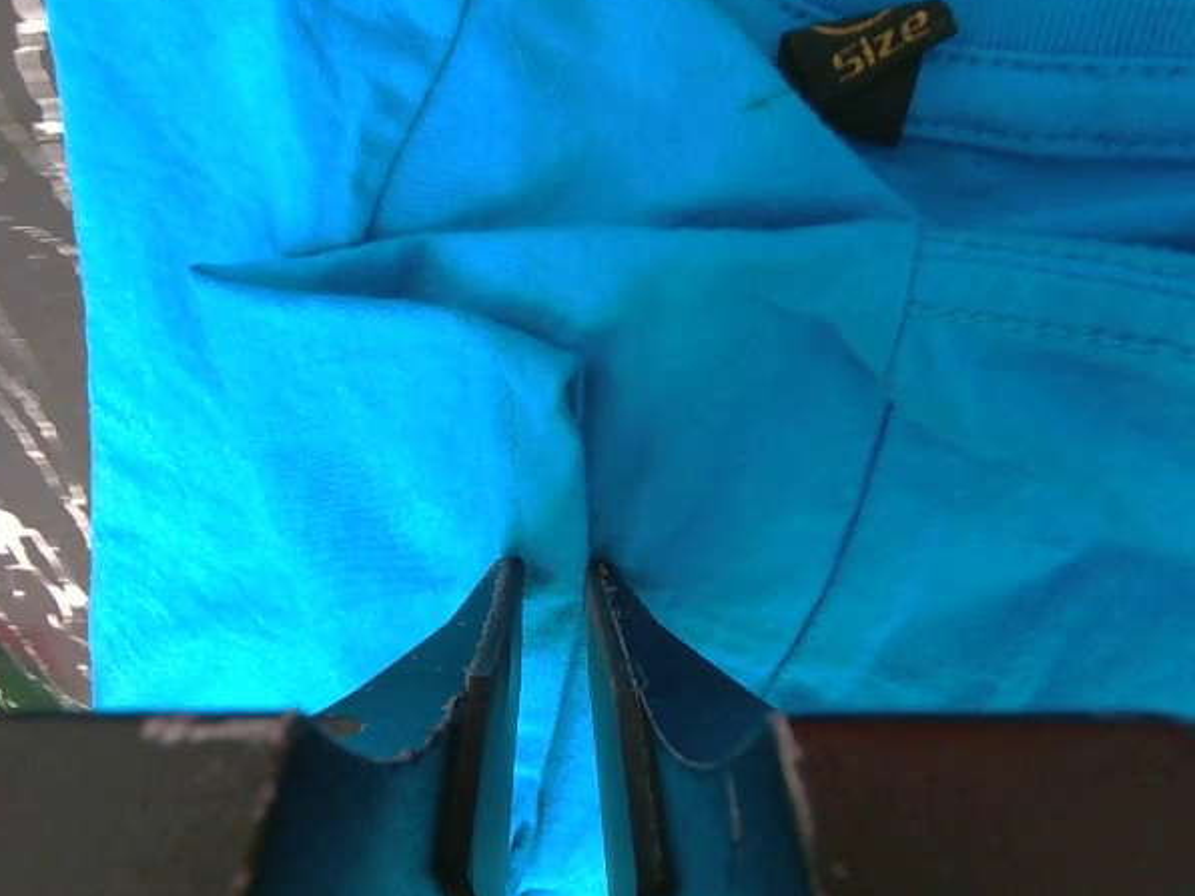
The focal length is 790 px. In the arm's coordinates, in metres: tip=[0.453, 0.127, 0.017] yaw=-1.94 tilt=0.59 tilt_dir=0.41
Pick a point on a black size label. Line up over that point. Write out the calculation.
Black size label: at (863, 57)
Going straight down, the gripper lands at: (552, 577)
Error right in the image ≈ 0.042 m
Error up in the image ≈ 0.087 m
Image right, in the arm's axes = (cos(yaw), sin(yaw)) = (cos(-1.94), sin(-1.94)) = (-0.361, -0.933)
Image up, in the arm's axes = (-sin(yaw), cos(yaw)) = (0.933, -0.361)
Move = error right * image right + error up * image up = 0.042 * (-0.361, -0.933) + 0.087 * (0.933, -0.361) = (0.066, -0.071) m
New position = tip + move = (0.453, 0.127) + (0.066, -0.071) = (0.519, 0.056) m
Distance to move = sqrt(0.066^2 + (-0.071)^2) = 0.097 m
Lined up already (within 0.02 m)? 0.097 >= 0.02, so no
